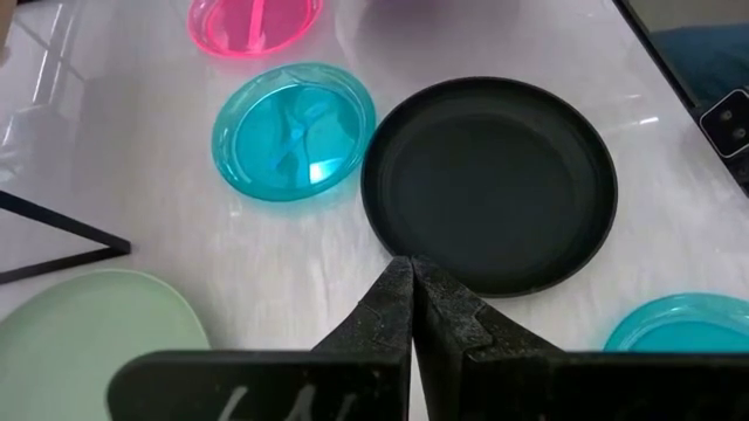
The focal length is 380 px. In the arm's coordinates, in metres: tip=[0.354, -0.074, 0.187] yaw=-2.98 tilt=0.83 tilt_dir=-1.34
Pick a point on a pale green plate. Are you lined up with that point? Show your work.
Pale green plate: at (112, 316)
Going straight down, the gripper lands at: (413, 359)
Gap right in the picture ≈ -0.243 m
Gap up in the picture ≈ 0.037 m
Picture right, in the arm's axes = (cos(yaw), sin(yaw)) = (cos(-2.98), sin(-2.98)) = (-0.987, -0.161)
Picture up, in the arm's axes = (-sin(yaw), cos(yaw)) = (0.161, -0.987)
Move = gap right · picture right + gap up · picture up = -0.243 · (-0.987, -0.161) + 0.037 · (0.161, -0.987) = (0.246, 0.003) m
Target = tip + move = (0.354, -0.074) + (0.246, 0.003) = (0.600, -0.071) m
Distance to move = √(0.246² + 0.003²) = 0.246 m
Lined up (within 0.02 m)? 0.246 ≥ 0.02, so no
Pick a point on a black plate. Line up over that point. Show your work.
Black plate: at (489, 176)
Going straight down, the gripper lands at: (413, 359)
Gap right in the picture ≈ 0.071 m
Gap up in the picture ≈ 0.142 m
Picture right, in the arm's axes = (cos(yaw), sin(yaw)) = (cos(-2.98), sin(-2.98)) = (-0.987, -0.161)
Picture up, in the arm's axes = (-sin(yaw), cos(yaw)) = (0.161, -0.987)
Move = gap right · picture right + gap up · picture up = 0.071 · (-0.987, -0.161) + 0.142 · (0.161, -0.987) = (-0.047, -0.152) m
Target = tip + move = (0.354, -0.074) + (-0.047, -0.152) = (0.307, -0.226) m
Distance to move = √((-0.047)² + (-0.152)²) = 0.159 m
Lined up to begin with (within 0.02 m)? 0.159 ≥ 0.02, so no
